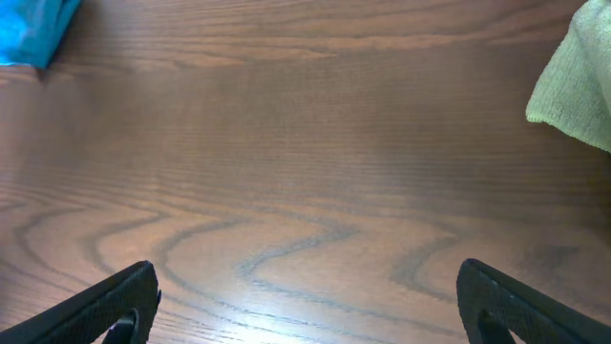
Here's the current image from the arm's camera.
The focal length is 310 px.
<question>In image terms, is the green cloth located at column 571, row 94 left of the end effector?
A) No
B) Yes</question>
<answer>A</answer>
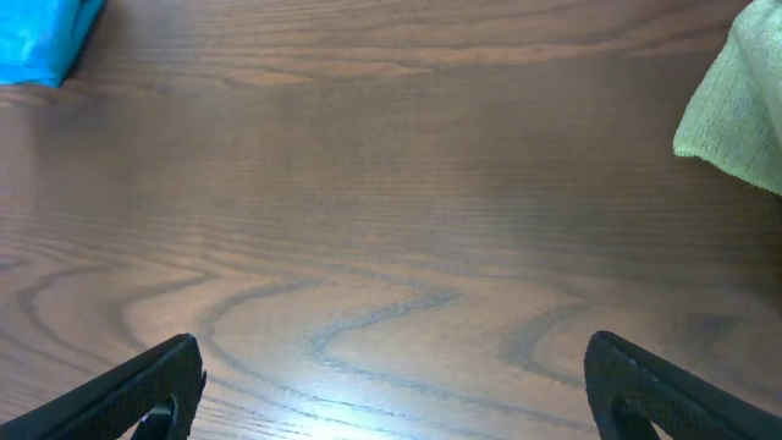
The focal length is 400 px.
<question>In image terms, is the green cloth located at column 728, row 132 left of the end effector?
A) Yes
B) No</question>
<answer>B</answer>
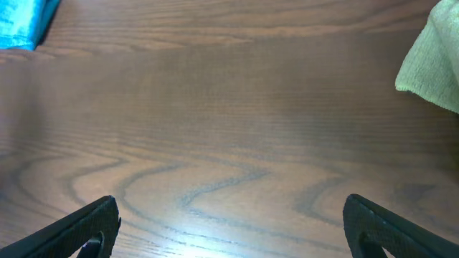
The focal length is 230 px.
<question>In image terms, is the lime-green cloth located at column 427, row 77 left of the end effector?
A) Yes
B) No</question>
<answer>B</answer>
